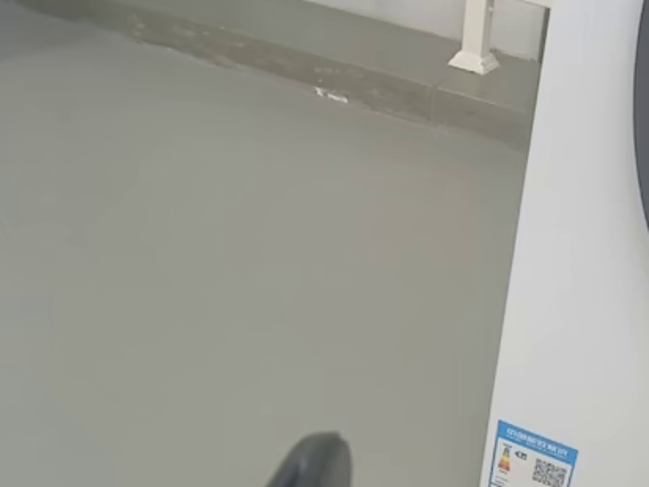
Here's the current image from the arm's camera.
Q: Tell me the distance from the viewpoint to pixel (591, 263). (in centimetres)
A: Approximately 45.5 centimetres
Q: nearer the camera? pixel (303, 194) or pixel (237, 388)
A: Pixel (237, 388)
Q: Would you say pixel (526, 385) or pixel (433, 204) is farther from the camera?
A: Pixel (433, 204)
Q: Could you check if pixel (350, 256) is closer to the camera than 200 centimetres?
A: Yep
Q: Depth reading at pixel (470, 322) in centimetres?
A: Approximately 86.3 centimetres
